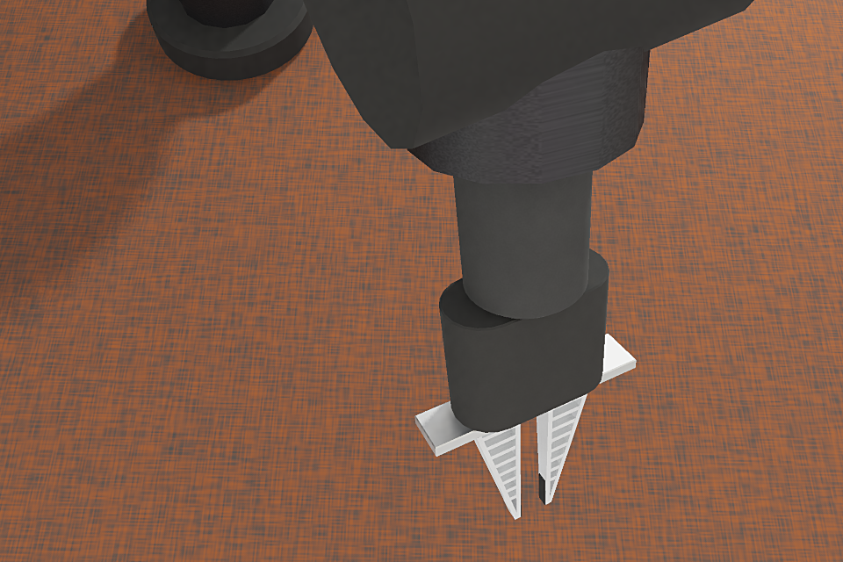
Under 0.9 meters from the camera, the spot at pixel x=842, y=295?

yes

Could you check which is nearer to the camera, the spot at pixel x=715, y=346 or the spot at pixel x=576, y=156?

the spot at pixel x=576, y=156

distance camera the spot at pixel x=70, y=294
Answer in metres.

0.548 meters

Using depth, how far is the spot at pixel x=198, y=1 from the spot at pixel x=151, y=135, in metres?

0.115 meters

